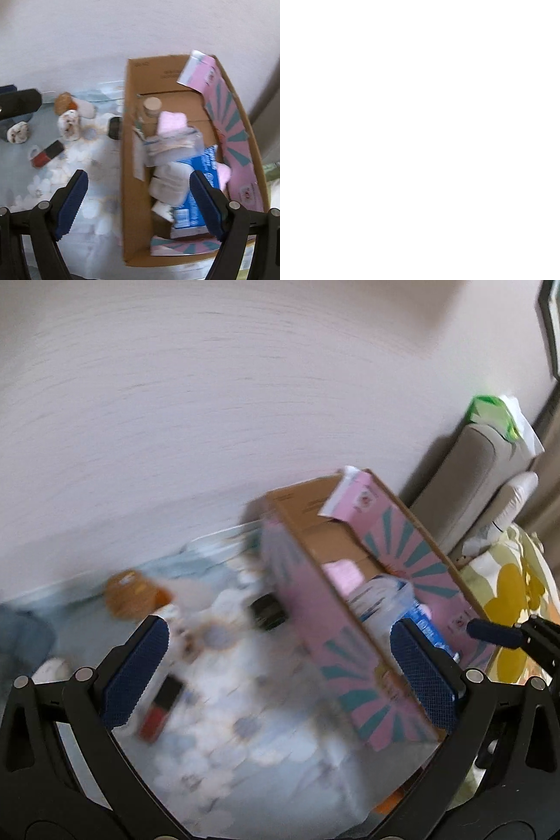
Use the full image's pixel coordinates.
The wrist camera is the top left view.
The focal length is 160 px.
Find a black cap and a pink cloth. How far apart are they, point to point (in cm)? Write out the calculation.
Black cap: at (114, 127), depth ≈ 29.3 cm
Pink cloth: at (173, 122), depth ≈ 27.8 cm
Offset in the image plane ≈ 10.5 cm
Depth offset = 29.3 - 27.8 = 1.5 cm
Distance = √(offset in the image plane² + depth offset²) = √(10.5² + 1.5²) = 10.6 cm
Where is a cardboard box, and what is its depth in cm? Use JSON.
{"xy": [132, 161], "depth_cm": 19.3}
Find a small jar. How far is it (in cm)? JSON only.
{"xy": [152, 105], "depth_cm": 31.0}
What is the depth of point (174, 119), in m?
0.281
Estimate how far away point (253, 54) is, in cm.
25.0
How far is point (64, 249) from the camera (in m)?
0.208
